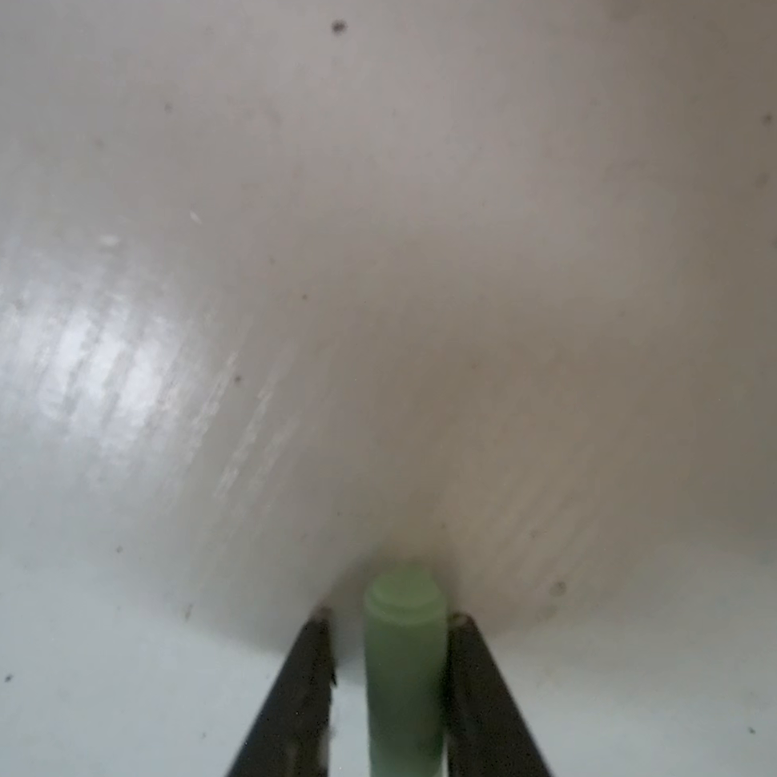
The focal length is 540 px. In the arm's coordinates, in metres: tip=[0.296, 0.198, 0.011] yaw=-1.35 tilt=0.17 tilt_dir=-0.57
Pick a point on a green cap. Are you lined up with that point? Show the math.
Green cap: pixel (404, 674)
Going straight down, the gripper lands at: (383, 650)
Gap right in the picture ≈ 0.003 m
Gap up in the picture ≈ 0.004 m
Picture right, in the arm's axes = (cos(yaw), sin(yaw)) = (cos(-1.35), sin(-1.35)) = (0.219, -0.976)
Picture up, in the arm's axes = (-sin(yaw), cos(yaw)) = (0.976, 0.219)
Move = gap right × picture right + gap up × picture up = 0.003 × (0.219, -0.976) + 0.004 × (0.976, 0.219) = (0.005, -0.002) m
New position = tip + move = (0.296, 0.198) + (0.005, -0.002) = (0.301, 0.196) m
Length of the move = √(0.005² + (-0.002)²) = 0.005 m
Lined up (within 0.02 m)? 0.005 < 0.02, so yes
